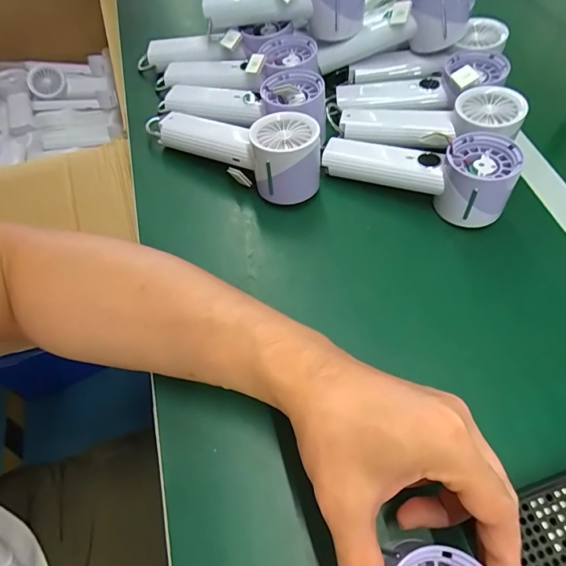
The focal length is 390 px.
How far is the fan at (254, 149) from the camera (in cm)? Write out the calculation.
Opposite edges: (146, 131), (319, 129)
True span ≈ 16.8 cm
Apparent span = √((319 − 146)² + (131 − 129)²) = 173 px
Distance from the camera = focal length × true span ÷ apparent span = 390 × 16.8 ÷ 173 = 37.9 cm
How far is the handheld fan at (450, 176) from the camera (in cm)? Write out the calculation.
Opposite edges: (329, 139), (503, 210)
True span ≈ 17.7 cm
Apparent span = √((503 − 329)² + (210 − 139)²) = 188 px
Distance from the camera = focal length × true span ÷ apparent span = 390 × 17.7 ÷ 188 = 36.7 cm
